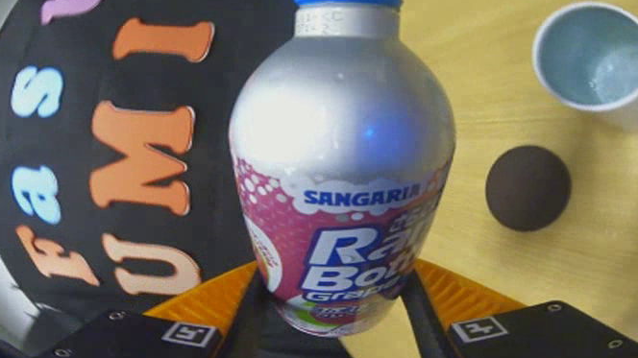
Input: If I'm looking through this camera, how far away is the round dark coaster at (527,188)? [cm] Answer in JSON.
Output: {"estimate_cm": 20.4}
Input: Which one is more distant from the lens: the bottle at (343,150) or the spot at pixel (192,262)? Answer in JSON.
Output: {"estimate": "spot at pixel (192,262)"}
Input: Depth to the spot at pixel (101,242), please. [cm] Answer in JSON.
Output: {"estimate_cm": 55.7}
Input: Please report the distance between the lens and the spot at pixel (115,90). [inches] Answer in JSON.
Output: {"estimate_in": 20.4}
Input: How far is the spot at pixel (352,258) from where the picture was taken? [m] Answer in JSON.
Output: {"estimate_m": 0.081}
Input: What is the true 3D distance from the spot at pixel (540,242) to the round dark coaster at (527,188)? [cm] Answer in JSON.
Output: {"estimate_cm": 6.0}
